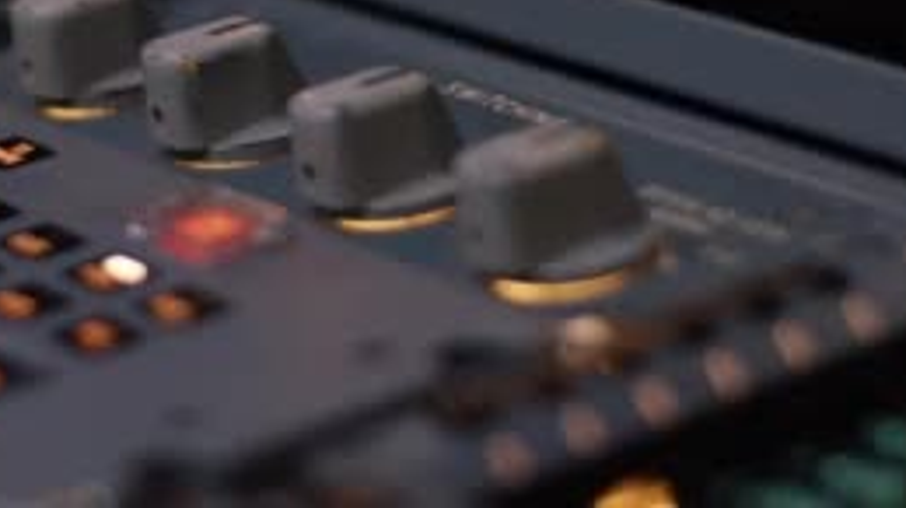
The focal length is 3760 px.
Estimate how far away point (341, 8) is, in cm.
73.5
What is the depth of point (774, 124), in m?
0.652
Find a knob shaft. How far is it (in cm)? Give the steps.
Position in the image: (547, 204)
Edges: (456, 190), (652, 229)
Size in the image = √((652 − 456)² + (229 − 190)²) = 200 px
True size ≈ 3.2 cm
Depth = focal length × true size / size in the image = 3760 × 3.2 / 200 = 60.2 cm
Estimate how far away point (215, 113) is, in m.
0.660
